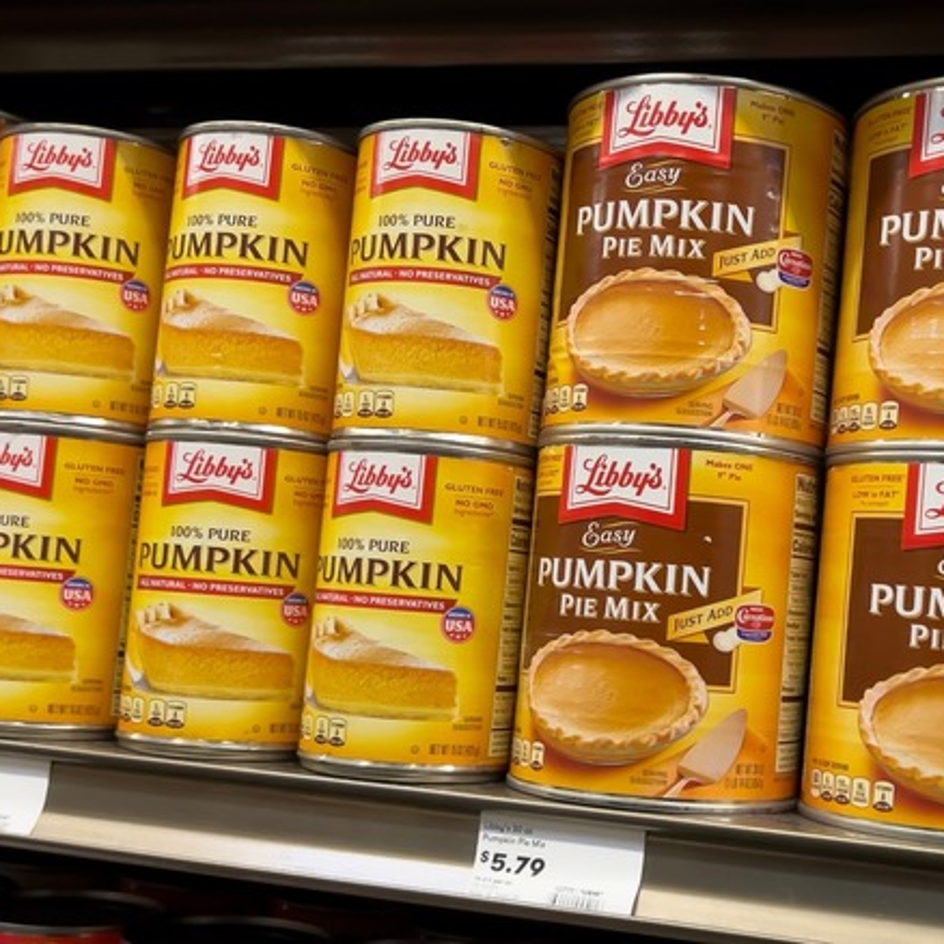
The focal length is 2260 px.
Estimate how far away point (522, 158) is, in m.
0.926
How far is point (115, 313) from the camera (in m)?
0.970
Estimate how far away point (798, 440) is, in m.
0.882
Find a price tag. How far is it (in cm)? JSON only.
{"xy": [559, 863], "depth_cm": 83.4}
